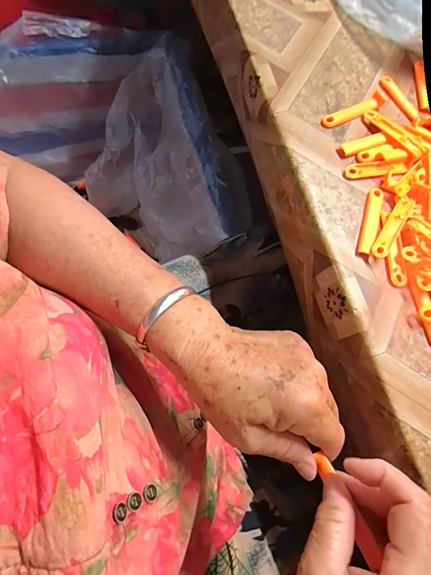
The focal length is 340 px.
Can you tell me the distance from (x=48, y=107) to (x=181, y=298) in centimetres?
84.2

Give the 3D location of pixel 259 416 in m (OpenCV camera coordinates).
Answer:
(0.026, 0.077, 0.201)

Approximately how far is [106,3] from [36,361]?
34.91 inches

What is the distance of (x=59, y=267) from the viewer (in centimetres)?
24.5

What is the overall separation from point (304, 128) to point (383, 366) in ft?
0.811

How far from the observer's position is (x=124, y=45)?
74.5 centimetres

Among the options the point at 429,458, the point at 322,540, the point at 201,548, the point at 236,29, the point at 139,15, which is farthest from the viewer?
the point at 139,15

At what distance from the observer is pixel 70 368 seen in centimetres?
20.2

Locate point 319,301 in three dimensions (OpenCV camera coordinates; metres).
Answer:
(0.101, 0.014, 0.329)

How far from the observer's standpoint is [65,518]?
15.3 centimetres

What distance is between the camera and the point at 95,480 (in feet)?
0.570

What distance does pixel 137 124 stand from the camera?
0.753 m

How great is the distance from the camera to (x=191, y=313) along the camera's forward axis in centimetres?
23.2

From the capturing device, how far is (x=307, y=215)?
1.059 ft

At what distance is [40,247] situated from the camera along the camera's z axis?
0.245 meters

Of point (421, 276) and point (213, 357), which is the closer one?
point (213, 357)

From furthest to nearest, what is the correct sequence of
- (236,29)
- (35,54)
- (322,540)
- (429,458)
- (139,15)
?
1. (139,15)
2. (35,54)
3. (236,29)
4. (429,458)
5. (322,540)

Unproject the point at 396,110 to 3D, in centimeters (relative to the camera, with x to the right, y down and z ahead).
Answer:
(20.0, -19.5, 37.0)

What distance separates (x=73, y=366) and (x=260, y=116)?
1.057 feet

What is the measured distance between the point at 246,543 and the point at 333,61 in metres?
0.550

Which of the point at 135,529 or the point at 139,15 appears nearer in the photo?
the point at 135,529

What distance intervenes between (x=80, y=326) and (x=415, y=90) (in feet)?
1.436

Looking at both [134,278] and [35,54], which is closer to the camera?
[134,278]
